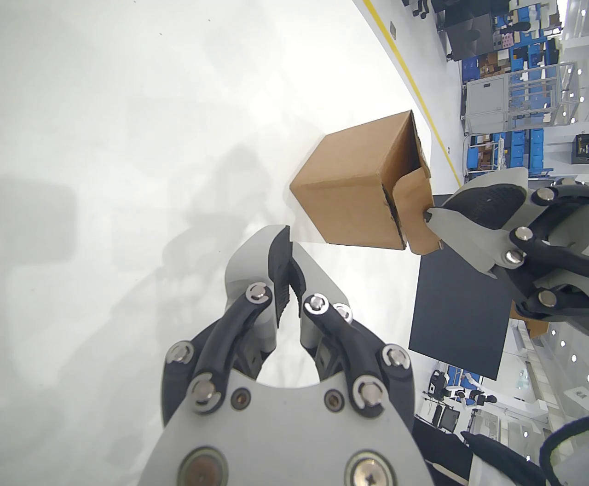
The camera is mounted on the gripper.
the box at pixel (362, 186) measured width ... 3.9 inches.
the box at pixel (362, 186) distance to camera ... 5.8 inches.
